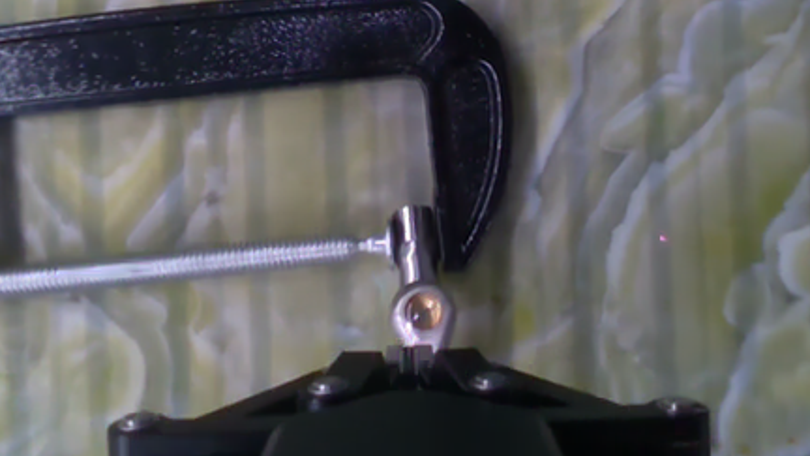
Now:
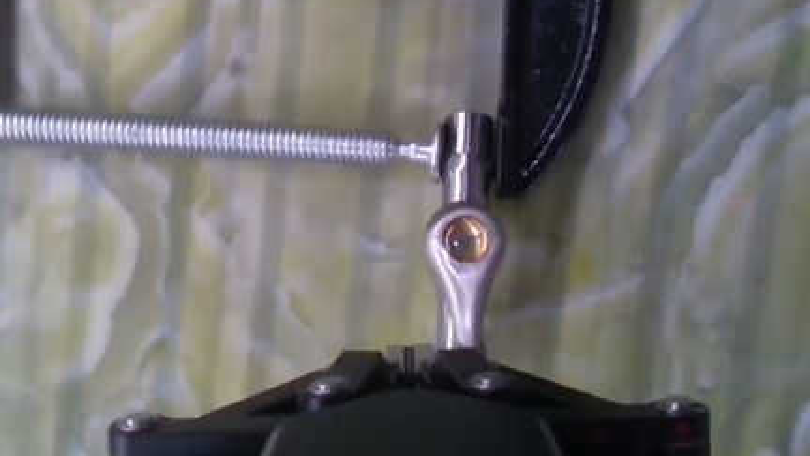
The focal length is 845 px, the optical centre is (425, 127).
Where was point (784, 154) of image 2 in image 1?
[667, 200]
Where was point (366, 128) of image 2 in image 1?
[328, 232]
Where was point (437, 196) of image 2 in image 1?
[395, 280]
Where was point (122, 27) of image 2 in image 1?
[111, 180]
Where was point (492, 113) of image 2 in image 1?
[429, 204]
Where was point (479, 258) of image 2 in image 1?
[436, 324]
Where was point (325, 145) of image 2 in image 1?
[296, 252]
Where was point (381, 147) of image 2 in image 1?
[343, 246]
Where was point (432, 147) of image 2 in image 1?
[385, 239]
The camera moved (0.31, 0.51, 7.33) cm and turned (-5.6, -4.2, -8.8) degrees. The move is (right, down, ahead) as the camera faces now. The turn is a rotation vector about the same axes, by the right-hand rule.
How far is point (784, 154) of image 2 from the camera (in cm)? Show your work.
Same point in image 1: (667, 200)
Lens distortion: small
Without the rotation = (667, 200) rotated by (5.6, 4.2, 8.8) degrees = (726, 160)
Parallax in x = 726 − 784 = -58 px
Pixels from centre = 726 − 425 = 301 px
Depth = (focal length × move right − pixels from centre × move ahead) ÷ parallax = (845 × 0.31 − 301 × 7.33) ÷ (-58) = (261.95 − 2206.33) ÷ (-58) = -1944.38 ÷ (-58) = 33.5 cm
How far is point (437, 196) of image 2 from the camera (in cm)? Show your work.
Same point in image 1: (395, 280)
Lens distortion: small
Without the rotation = (395, 280) rotated by (5.6, 4.2, 8.8) degrees = (440, 195)
Parallax in x = 440 − 437 = 3 px, too small to triangulate
Depth by eye ≈ 34.8 cm
